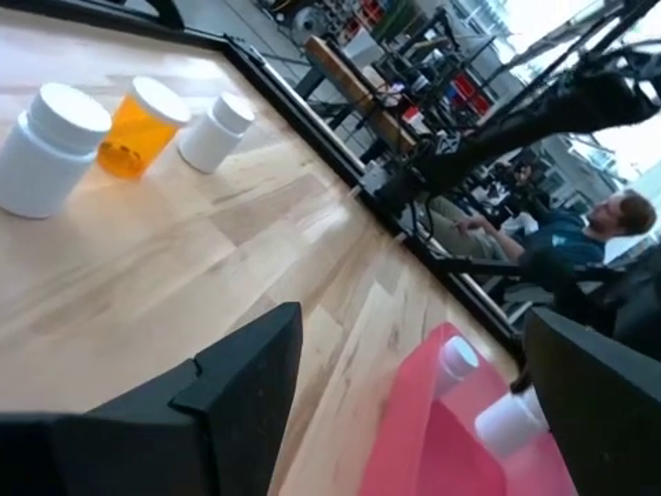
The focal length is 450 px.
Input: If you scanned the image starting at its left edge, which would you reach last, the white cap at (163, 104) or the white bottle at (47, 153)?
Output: The white cap.
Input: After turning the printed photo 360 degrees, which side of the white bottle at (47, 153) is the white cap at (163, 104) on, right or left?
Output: Right.
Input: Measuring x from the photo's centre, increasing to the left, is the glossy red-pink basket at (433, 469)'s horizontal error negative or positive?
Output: Negative.
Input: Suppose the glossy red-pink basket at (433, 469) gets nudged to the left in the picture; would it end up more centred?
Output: Yes.
